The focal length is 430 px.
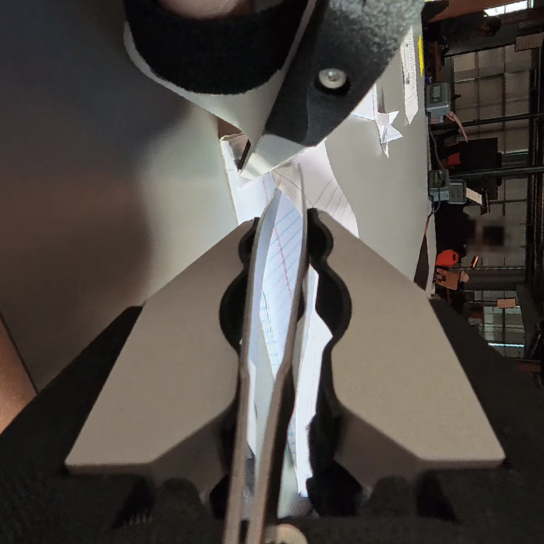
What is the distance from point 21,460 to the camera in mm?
67

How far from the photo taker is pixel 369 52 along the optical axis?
7.7 cm

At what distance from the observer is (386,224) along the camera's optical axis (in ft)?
1.73

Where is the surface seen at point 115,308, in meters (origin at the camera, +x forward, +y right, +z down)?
(0.126, -0.044, 0.010)

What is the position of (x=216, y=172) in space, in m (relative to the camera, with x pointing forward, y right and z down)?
(0.174, -0.022, -0.041)

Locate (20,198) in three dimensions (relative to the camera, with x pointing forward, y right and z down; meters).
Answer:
(0.100, -0.057, -0.017)

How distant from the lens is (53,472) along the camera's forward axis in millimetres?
66

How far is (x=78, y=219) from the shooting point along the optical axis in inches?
4.50

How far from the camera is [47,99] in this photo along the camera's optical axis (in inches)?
4.15

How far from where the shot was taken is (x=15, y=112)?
0.10m

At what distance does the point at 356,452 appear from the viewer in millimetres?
71

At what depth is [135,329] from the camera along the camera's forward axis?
3.55 inches
